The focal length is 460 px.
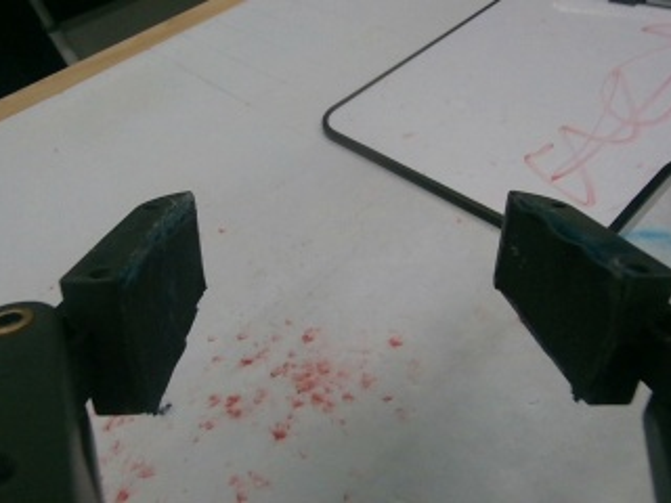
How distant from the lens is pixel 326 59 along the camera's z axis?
31.0 cm

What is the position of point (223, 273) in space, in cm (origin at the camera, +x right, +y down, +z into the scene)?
(-4.9, 1.0, 19.8)

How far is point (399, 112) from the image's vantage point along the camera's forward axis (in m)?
0.251

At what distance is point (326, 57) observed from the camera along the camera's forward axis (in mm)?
313

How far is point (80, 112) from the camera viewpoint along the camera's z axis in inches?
12.58

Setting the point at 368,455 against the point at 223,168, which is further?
the point at 223,168

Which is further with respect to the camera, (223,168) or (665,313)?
(223,168)

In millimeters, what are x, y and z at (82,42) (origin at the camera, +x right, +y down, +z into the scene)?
(-801, -661, 1417)

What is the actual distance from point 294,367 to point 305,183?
0.100 metres

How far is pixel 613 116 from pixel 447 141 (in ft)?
0.258

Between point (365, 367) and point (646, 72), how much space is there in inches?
8.56

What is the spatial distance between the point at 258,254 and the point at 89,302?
129 millimetres

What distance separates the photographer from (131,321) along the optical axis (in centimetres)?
7.5

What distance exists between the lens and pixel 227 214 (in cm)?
22.3

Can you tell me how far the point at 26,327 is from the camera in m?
0.069

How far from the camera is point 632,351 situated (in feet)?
0.261

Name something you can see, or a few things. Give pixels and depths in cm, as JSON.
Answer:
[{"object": "red drawing", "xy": [619, 116], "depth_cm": 21.9}]

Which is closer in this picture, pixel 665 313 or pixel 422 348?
pixel 665 313
